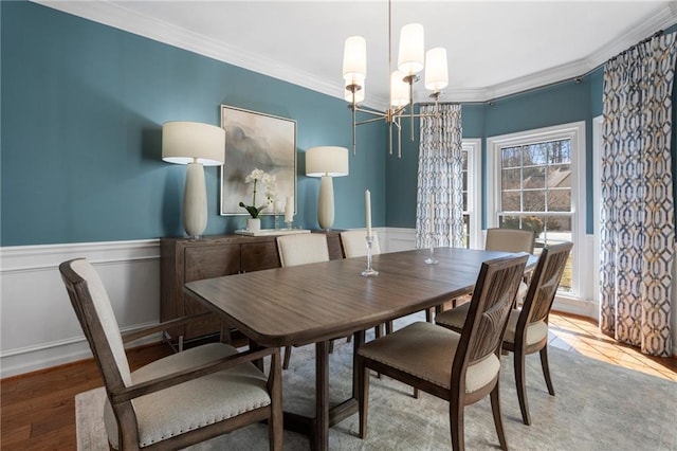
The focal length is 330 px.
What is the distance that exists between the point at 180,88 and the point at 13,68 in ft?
3.48

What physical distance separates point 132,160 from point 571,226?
446 centimetres

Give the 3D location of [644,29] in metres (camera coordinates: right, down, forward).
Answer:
(2.62, -1.68, 2.80)

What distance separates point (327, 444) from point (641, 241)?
10.1 feet

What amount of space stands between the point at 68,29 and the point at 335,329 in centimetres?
295

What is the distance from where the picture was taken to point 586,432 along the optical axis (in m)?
1.68

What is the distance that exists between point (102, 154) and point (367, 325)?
8.28 feet

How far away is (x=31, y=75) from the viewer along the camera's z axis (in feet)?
7.39

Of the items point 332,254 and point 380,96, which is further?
point 380,96

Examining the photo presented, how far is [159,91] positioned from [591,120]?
4268 mm

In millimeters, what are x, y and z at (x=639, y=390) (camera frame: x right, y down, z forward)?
(1933, 1056, 2105)

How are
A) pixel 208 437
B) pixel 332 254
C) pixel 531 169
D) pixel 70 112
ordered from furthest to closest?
1. pixel 531 169
2. pixel 332 254
3. pixel 70 112
4. pixel 208 437

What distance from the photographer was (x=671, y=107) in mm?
2635

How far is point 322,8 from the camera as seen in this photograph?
2.56 metres

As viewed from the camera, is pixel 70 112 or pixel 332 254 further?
pixel 332 254

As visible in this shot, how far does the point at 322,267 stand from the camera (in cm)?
210

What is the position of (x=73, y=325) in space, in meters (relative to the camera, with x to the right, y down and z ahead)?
(-2.00, 0.76, 2.48)

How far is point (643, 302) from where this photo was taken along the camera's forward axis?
9.04 feet

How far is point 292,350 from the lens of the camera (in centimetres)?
266

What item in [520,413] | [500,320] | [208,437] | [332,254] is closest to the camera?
[208,437]

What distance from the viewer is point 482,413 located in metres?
1.84

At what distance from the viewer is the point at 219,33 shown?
9.57 ft

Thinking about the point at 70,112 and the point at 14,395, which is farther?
the point at 70,112
